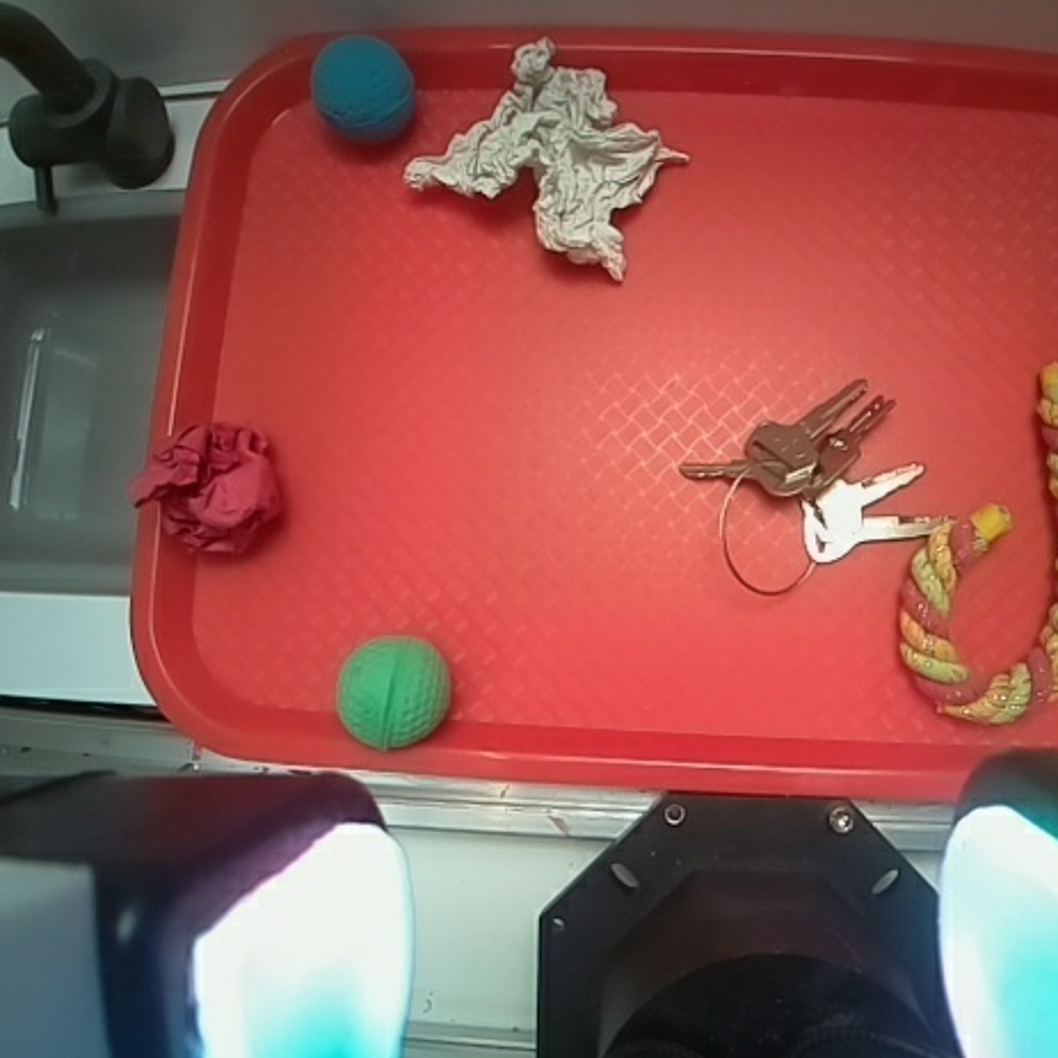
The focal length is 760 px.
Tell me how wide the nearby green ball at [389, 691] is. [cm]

Approximately 4.0 cm.

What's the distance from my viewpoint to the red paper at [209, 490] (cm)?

Estimated at 27.2 cm.

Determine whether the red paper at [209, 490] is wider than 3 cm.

yep

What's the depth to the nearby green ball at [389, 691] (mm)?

Roughly 265 mm.

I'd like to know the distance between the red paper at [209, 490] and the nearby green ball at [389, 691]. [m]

0.101 m or so.

